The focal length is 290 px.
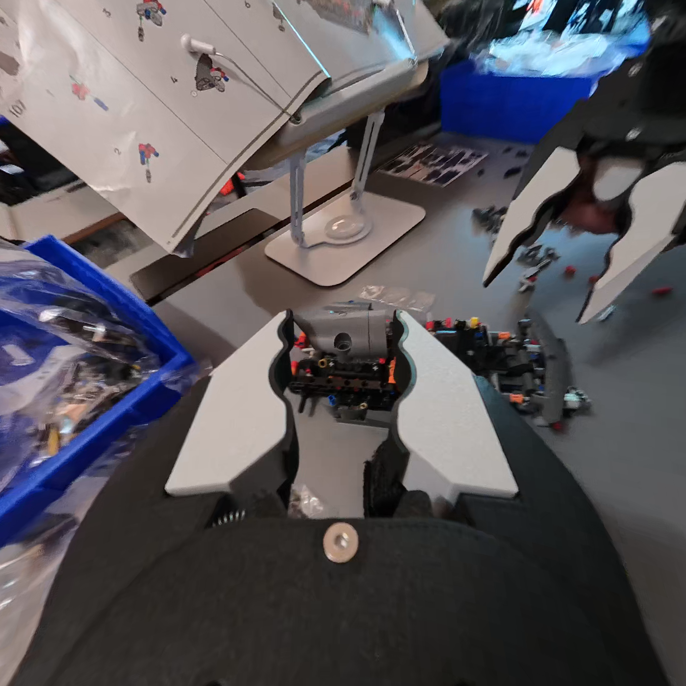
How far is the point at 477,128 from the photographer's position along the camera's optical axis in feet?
1.97

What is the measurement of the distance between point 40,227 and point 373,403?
190.0cm

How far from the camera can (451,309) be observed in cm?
32.5

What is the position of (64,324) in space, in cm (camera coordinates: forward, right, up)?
(24.0, -23.3, 1.5)

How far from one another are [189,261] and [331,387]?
36.4 centimetres

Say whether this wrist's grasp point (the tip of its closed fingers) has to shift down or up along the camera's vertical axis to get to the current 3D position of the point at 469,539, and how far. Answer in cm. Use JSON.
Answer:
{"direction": "down", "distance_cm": 4.9}

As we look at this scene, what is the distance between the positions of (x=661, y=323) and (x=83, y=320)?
1.686 feet

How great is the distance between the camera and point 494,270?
0.23m

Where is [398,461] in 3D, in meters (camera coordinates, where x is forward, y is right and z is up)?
(0.072, 0.014, -0.030)

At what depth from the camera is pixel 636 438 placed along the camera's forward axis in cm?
21.9

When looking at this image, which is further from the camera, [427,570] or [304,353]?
[304,353]

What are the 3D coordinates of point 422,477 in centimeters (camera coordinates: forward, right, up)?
(6.7, 1.8, -3.1)

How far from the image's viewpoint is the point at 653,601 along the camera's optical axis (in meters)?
0.17

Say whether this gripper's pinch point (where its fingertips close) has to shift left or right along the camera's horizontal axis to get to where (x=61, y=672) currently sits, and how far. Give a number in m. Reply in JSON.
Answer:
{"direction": "left", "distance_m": 0.037}

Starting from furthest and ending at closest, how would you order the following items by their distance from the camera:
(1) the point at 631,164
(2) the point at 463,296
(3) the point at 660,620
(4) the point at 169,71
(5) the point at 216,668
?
(2) the point at 463,296 > (4) the point at 169,71 > (1) the point at 631,164 > (3) the point at 660,620 > (5) the point at 216,668

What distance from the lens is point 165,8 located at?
223mm

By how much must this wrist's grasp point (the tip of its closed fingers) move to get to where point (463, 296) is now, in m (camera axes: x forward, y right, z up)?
(0.184, 0.141, 0.039)

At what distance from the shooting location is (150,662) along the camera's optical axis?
38mm

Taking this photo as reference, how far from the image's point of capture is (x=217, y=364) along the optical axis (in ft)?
1.07

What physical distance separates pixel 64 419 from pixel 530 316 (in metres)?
0.44

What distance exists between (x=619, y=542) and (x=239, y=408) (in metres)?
0.26

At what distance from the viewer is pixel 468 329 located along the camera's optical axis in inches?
10.28

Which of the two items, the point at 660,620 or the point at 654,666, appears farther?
the point at 660,620

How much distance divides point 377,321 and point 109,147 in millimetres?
271

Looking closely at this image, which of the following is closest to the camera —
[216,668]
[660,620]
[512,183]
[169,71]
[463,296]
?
[216,668]

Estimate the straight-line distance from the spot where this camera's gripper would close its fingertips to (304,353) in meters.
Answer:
0.17
